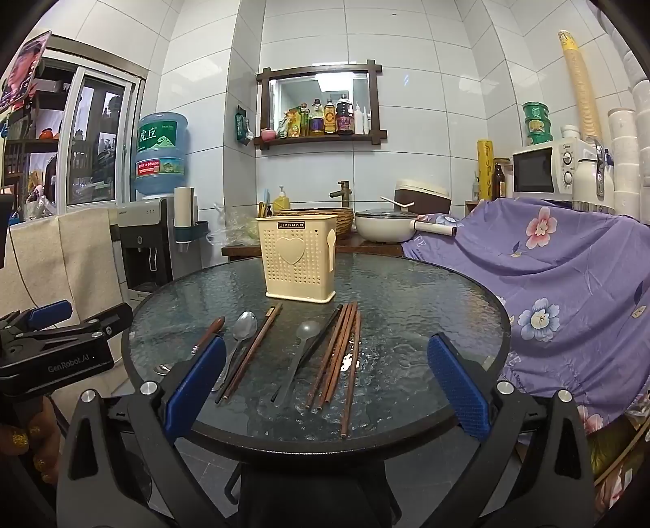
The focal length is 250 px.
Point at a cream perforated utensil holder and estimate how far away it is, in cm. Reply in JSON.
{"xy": [296, 244], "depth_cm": 44.0}
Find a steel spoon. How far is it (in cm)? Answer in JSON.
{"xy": [244, 327], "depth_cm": 33.5}
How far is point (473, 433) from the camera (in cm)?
5.9
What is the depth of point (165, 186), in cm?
92.2
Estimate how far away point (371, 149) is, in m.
1.331
